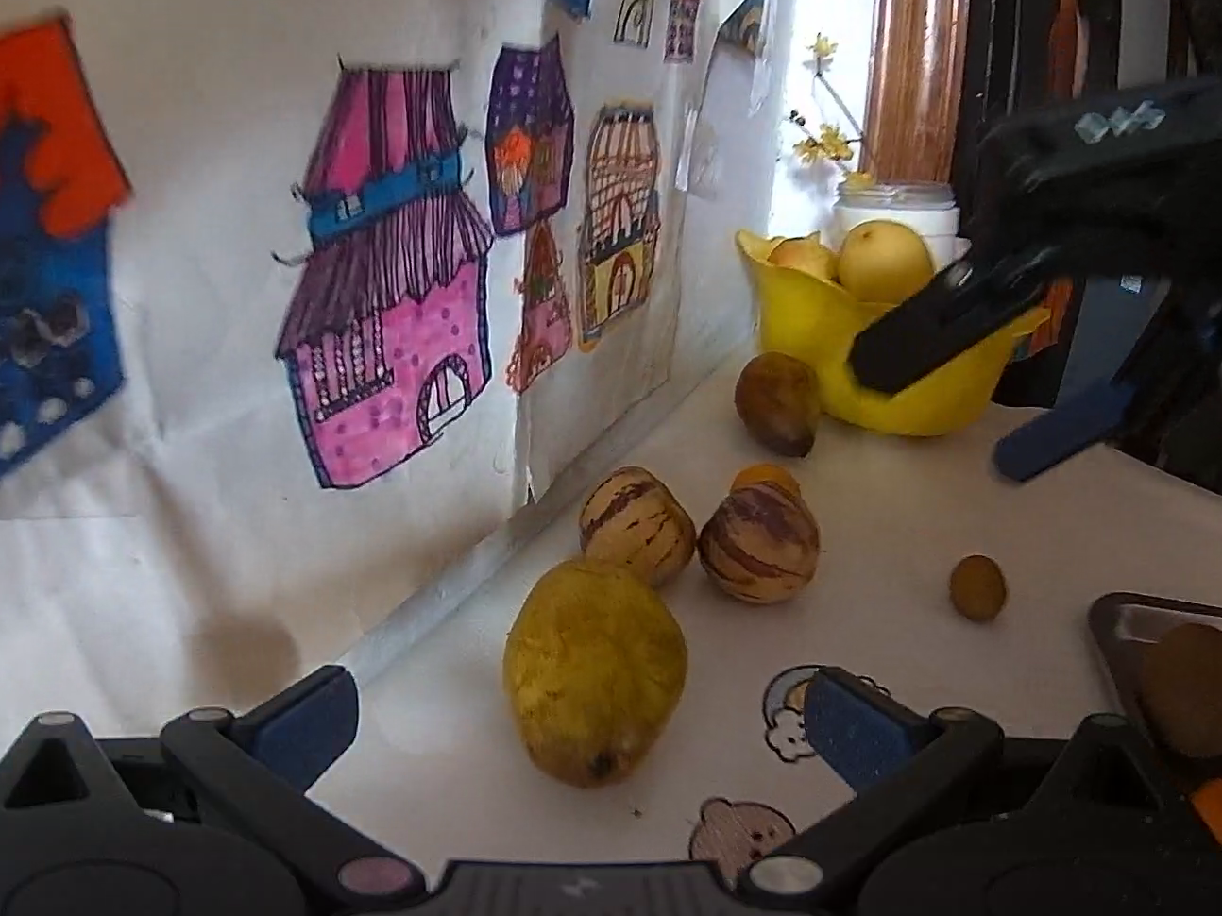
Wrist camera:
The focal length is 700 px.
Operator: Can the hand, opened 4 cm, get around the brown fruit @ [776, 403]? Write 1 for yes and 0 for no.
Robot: 0
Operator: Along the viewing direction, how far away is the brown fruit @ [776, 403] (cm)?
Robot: ~37.4 cm.
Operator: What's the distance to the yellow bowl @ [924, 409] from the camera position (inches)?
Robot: ~15.4 in.
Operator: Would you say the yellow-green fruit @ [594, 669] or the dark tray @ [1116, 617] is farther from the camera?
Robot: The dark tray.
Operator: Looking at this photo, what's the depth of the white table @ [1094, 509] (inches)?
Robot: ~14.4 in.
